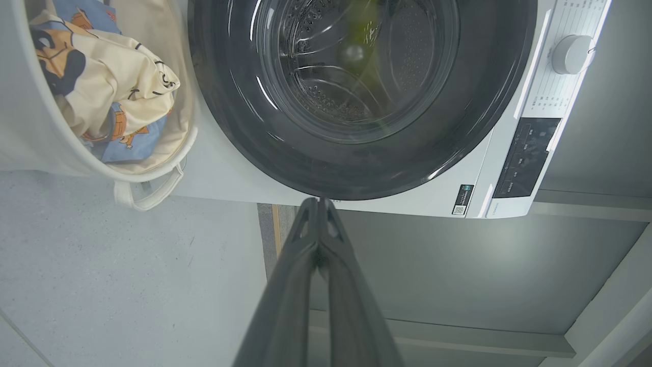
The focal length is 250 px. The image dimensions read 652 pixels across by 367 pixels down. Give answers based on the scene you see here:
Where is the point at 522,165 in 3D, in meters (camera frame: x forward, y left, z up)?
(0.444, -0.361, 0.022)

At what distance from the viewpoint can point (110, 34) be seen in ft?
0.89

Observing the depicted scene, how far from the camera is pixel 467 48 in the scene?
13.91 inches

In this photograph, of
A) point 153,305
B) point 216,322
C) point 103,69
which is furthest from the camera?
point 216,322

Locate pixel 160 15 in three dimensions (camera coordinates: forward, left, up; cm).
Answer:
(37.6, 26.0, 25.5)

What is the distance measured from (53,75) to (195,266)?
78.5 cm

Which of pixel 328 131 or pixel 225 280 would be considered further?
pixel 225 280

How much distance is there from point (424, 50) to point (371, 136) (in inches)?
6.21

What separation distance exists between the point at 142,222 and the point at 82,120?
0.45m

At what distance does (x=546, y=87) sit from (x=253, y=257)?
1.44 meters

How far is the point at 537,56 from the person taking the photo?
1.205 ft

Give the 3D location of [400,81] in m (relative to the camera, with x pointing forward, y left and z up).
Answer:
(0.414, -0.126, 0.160)

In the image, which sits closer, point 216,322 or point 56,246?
point 56,246

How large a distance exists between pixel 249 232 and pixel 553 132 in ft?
4.26

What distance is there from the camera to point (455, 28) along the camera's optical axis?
353 mm

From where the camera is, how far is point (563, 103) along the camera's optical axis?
39.1 cm

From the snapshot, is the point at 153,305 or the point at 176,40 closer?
the point at 176,40

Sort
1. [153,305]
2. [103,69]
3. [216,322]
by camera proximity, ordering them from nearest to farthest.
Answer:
[103,69] < [153,305] < [216,322]

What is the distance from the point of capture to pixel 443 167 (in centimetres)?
41.1

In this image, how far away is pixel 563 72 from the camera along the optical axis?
36.8 cm

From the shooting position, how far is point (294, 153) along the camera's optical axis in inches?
17.32

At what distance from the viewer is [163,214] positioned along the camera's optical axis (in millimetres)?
686

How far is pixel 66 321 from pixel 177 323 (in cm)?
39.6
